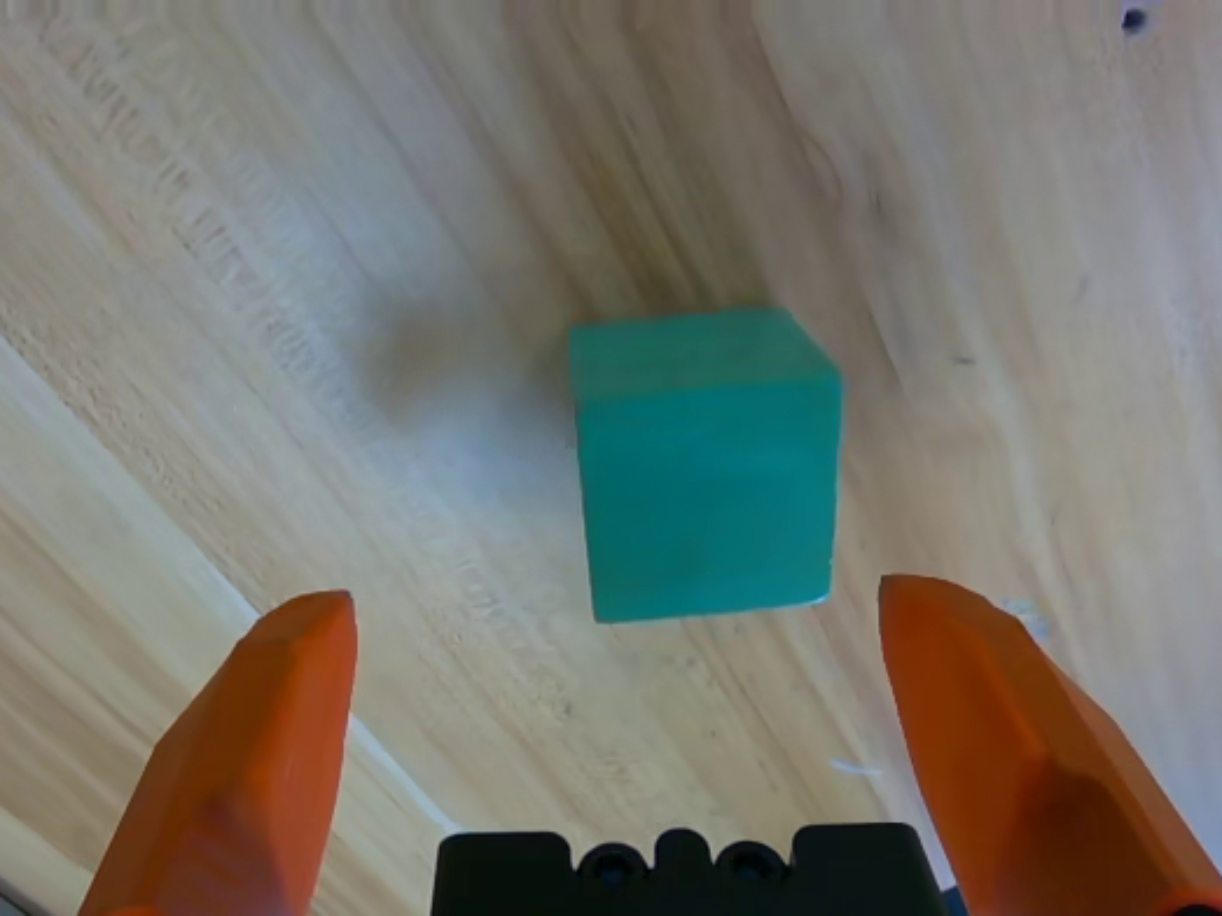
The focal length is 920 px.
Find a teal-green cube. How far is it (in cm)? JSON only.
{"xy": [709, 414], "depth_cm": 13.7}
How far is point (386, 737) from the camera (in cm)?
22.0
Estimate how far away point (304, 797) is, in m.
0.11
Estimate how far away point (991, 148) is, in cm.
15.7
